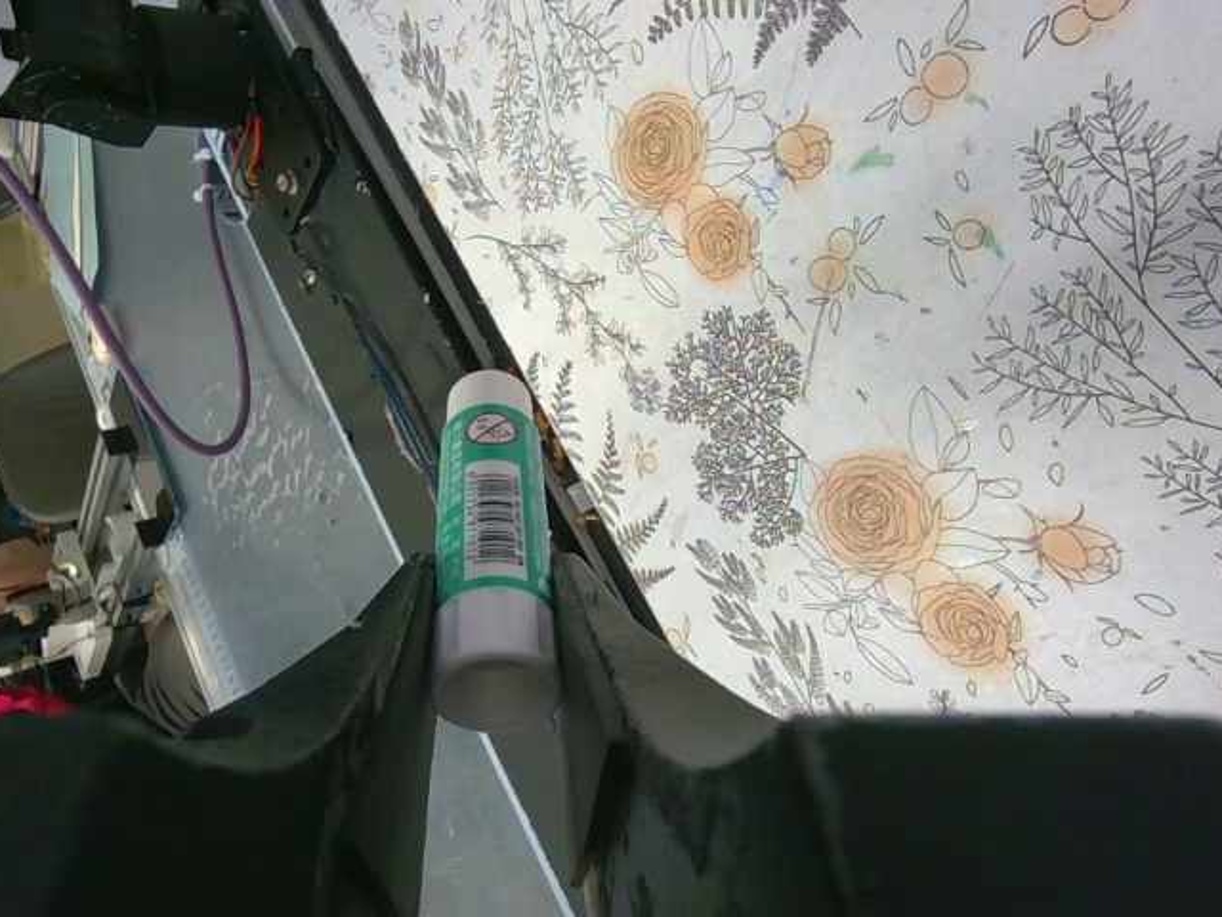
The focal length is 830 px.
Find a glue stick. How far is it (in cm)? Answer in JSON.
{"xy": [495, 679], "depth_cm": 11.8}
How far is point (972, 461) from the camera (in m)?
0.237
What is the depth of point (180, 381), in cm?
69.8
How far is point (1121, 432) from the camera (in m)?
0.209
